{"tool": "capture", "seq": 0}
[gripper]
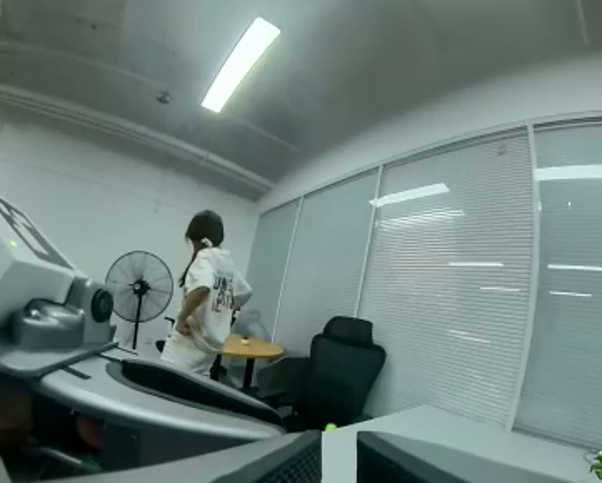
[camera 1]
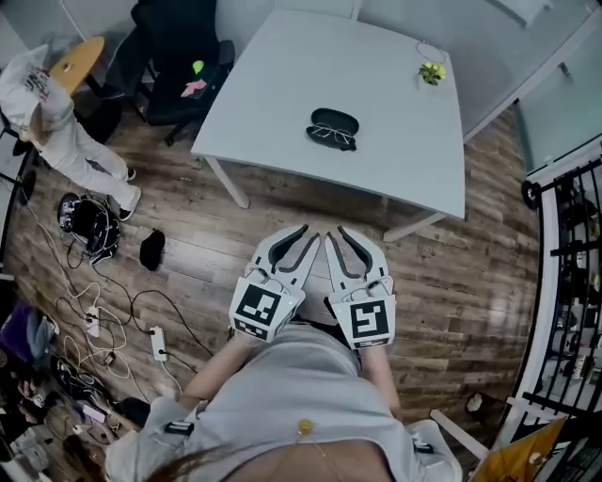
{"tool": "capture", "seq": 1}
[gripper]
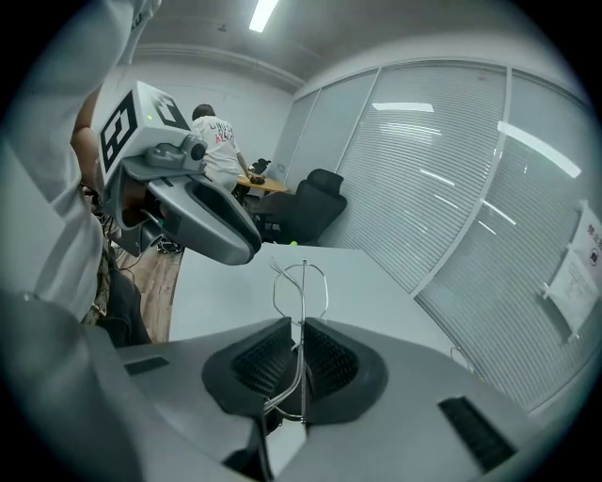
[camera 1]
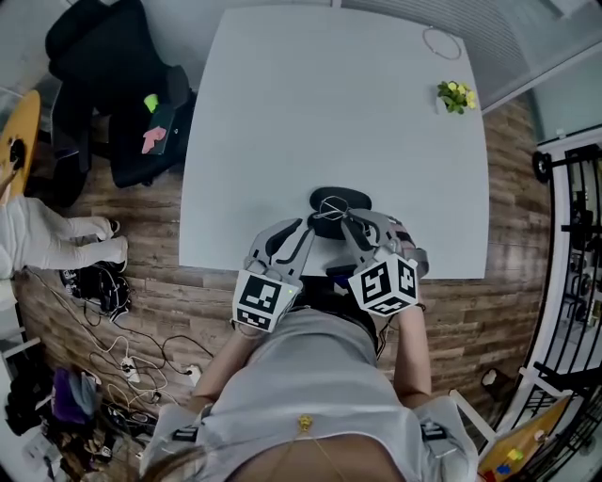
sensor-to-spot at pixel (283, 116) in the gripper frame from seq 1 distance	2.16 m.
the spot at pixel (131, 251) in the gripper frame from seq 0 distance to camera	2.72 m.
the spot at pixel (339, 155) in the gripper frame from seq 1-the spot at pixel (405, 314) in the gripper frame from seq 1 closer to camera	The spot at pixel (405, 314) in the gripper frame from seq 1.
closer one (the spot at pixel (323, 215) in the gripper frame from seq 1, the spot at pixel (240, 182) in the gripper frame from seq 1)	The spot at pixel (323, 215) in the gripper frame from seq 1.
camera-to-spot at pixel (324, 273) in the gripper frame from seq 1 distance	0.55 m.
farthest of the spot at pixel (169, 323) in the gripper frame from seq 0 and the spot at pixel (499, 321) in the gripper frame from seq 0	The spot at pixel (169, 323) in the gripper frame from seq 0.
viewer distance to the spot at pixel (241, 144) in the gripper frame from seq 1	2.25 m.
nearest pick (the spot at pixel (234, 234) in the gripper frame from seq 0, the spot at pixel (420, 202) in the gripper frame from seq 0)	The spot at pixel (420, 202) in the gripper frame from seq 0.
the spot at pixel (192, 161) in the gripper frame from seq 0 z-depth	2.94 m.
